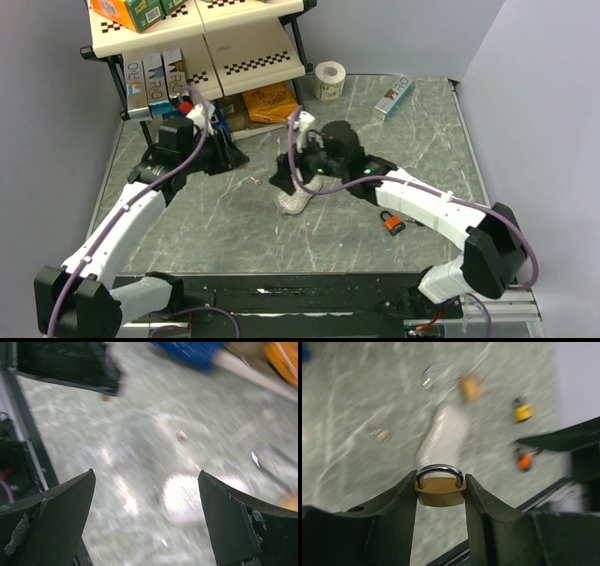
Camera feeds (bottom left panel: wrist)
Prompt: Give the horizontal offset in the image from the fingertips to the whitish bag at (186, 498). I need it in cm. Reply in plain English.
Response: The left/right displacement of the whitish bag at (186, 498) relative to the tool tip is 6.3 cm right.

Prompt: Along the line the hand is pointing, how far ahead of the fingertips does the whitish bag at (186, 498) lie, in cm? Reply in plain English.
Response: The approach-axis offset between the TCP and the whitish bag at (186, 498) is 5.9 cm.

